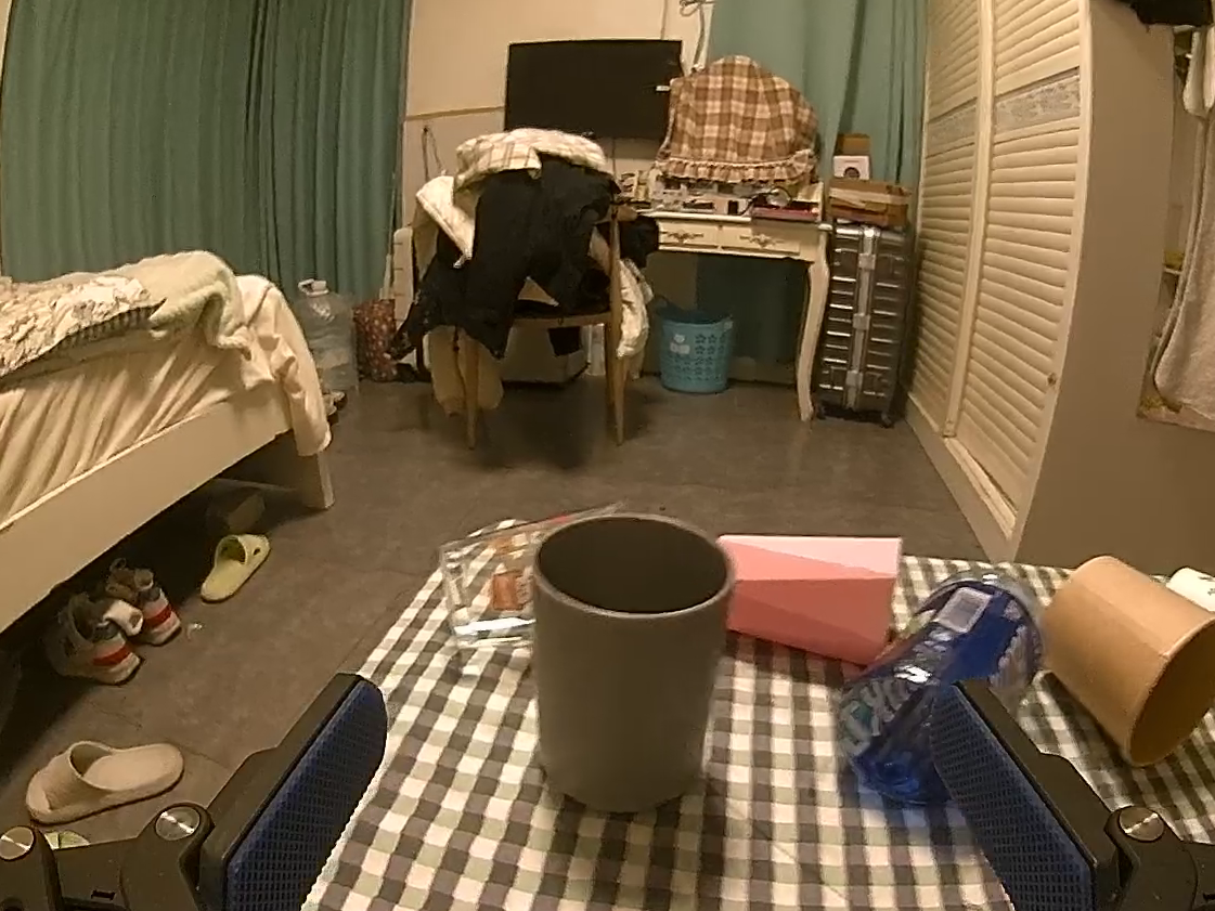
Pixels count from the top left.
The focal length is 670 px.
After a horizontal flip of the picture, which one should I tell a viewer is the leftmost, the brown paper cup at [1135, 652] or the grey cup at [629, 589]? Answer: the brown paper cup
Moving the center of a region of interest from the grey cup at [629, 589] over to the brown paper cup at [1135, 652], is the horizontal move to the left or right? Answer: right
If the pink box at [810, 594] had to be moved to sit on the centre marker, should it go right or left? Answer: left
